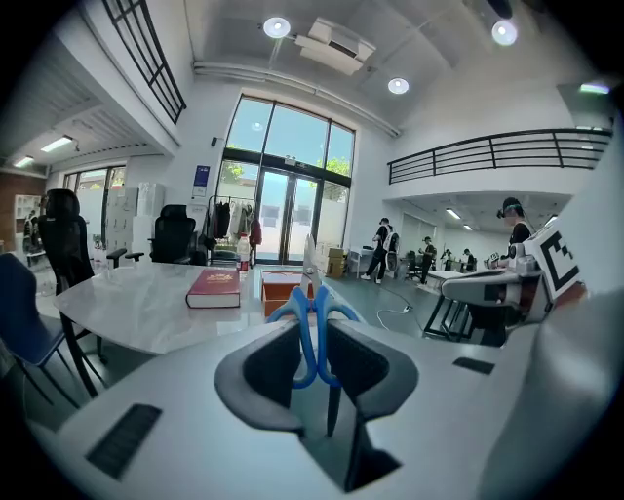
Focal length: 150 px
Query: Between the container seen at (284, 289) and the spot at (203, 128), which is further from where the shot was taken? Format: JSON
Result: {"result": "spot at (203, 128)"}
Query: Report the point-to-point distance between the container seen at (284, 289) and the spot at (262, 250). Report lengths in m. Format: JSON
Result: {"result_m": 3.16}
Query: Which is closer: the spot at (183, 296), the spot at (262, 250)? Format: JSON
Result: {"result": "spot at (183, 296)"}
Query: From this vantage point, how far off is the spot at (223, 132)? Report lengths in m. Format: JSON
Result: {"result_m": 2.48}
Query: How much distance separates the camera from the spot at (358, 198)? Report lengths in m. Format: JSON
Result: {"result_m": 4.02}
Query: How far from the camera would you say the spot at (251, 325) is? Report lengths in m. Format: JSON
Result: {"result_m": 0.37}
